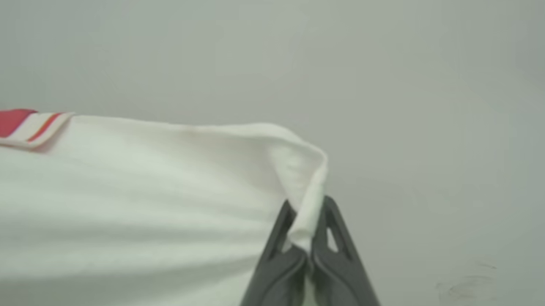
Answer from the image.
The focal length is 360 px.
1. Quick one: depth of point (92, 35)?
~48.5 centimeters.
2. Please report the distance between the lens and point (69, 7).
~47.8 centimeters.
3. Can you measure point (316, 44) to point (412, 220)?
~28.4 centimeters.
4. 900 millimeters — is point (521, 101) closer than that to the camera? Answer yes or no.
Yes.
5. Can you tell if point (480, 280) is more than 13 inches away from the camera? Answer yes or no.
Yes.
